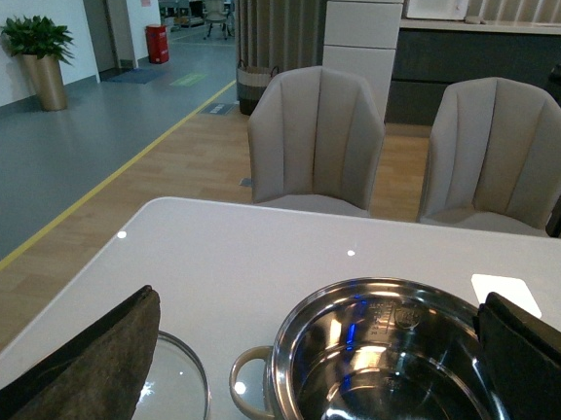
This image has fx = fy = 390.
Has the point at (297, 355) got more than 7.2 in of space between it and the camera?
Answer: yes
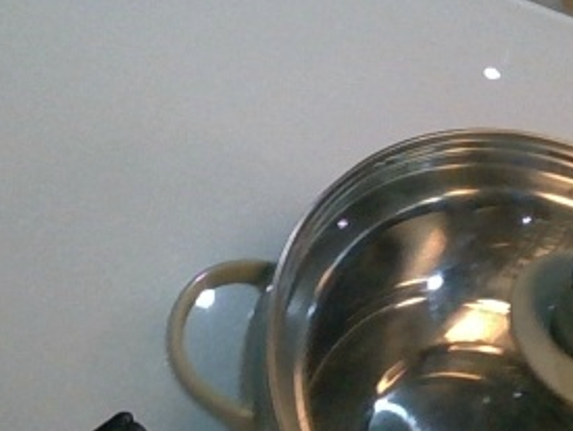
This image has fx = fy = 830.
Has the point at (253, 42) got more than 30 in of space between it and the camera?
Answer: no
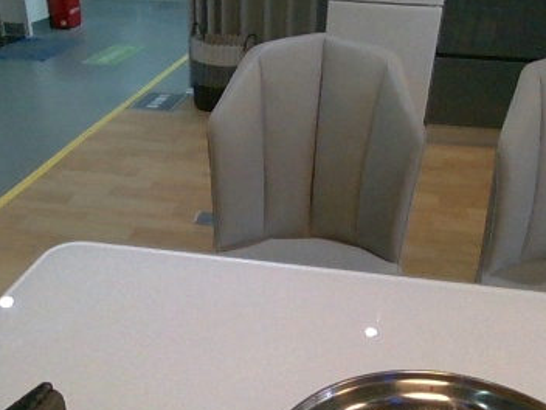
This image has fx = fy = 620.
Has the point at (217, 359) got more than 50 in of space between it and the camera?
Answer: no
